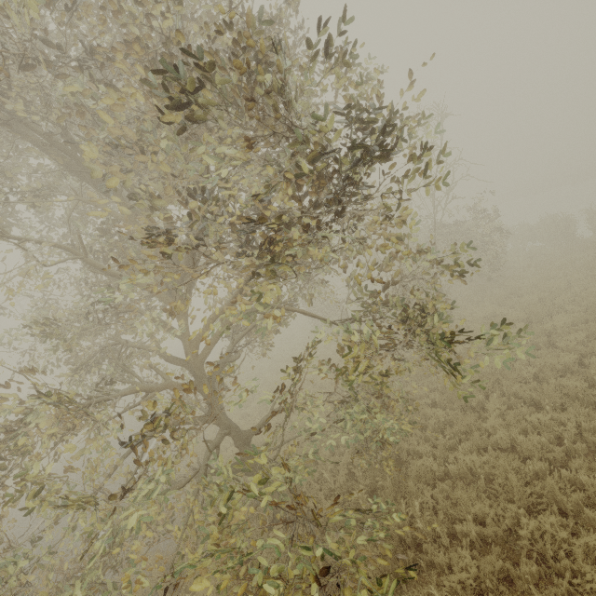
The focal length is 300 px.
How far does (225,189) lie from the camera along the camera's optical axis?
13.1 feet

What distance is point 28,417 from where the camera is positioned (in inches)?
204

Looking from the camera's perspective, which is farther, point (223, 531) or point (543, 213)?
point (543, 213)

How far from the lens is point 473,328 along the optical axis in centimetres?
1288

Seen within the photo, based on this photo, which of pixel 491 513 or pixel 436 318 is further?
pixel 491 513

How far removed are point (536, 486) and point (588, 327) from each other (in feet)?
22.3

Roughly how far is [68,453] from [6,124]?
806 inches

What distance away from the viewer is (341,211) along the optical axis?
3271 mm

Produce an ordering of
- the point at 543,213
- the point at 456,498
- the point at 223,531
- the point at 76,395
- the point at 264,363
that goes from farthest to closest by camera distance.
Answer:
the point at 543,213 → the point at 264,363 → the point at 456,498 → the point at 76,395 → the point at 223,531

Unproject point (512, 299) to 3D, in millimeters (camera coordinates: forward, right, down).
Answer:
(14805, 10664, 69)

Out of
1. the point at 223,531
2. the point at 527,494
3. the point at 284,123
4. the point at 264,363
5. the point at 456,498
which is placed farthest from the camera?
the point at 264,363

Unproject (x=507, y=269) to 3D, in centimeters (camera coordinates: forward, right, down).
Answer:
(1917, 1345, -183)

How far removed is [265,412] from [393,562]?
8579 mm

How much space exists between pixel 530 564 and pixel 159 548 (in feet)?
29.8

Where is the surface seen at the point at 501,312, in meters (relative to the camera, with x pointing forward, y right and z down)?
(14.01, 9.56, 0.68)

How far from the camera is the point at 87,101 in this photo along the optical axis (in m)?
5.39

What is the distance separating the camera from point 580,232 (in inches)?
876

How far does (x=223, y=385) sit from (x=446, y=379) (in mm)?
7104

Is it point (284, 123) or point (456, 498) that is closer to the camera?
point (284, 123)

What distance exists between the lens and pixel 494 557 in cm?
515

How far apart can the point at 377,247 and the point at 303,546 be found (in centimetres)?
313
